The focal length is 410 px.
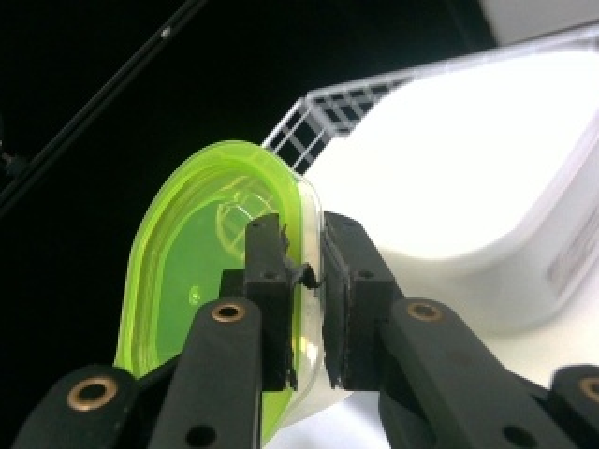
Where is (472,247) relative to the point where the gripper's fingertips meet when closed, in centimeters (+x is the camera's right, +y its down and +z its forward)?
(6.0, 0.2, 3.2)

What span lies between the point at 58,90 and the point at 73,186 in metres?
0.250

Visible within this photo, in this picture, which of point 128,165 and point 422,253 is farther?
point 128,165

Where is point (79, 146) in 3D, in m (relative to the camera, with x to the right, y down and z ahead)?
(-0.577, -0.204, 1.020)

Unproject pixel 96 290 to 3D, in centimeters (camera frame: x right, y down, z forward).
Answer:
(-56.5, 18.5, 108.5)

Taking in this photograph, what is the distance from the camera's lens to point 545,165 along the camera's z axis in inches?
5.87

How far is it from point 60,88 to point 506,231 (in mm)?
1159

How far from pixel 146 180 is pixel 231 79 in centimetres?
40.1

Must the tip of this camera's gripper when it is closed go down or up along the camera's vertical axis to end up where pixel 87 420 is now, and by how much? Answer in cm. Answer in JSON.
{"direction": "down", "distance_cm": 2.0}

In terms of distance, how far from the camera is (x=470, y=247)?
0.476ft

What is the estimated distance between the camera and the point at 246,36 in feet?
4.017

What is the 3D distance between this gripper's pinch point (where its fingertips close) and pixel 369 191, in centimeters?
10.0

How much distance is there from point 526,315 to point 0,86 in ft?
3.876

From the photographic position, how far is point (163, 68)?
1.111 metres

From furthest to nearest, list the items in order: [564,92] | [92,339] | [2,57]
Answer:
[92,339] → [2,57] → [564,92]

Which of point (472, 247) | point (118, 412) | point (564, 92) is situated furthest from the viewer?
point (564, 92)

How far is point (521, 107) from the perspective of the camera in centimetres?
17.5

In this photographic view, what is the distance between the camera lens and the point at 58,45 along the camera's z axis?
0.986m

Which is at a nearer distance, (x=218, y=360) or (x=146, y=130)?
(x=218, y=360)

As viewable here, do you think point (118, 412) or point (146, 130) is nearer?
point (118, 412)

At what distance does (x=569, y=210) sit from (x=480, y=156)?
37 mm

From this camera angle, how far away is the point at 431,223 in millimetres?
165

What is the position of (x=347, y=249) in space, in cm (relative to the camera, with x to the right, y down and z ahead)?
(1.0, 0.6, 9.2)

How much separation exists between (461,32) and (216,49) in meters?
0.703

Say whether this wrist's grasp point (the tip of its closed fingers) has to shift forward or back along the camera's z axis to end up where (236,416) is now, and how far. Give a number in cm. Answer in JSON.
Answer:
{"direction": "back", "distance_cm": 6.1}

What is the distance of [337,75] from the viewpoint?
140.1 cm

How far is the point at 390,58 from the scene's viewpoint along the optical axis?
54.59 inches
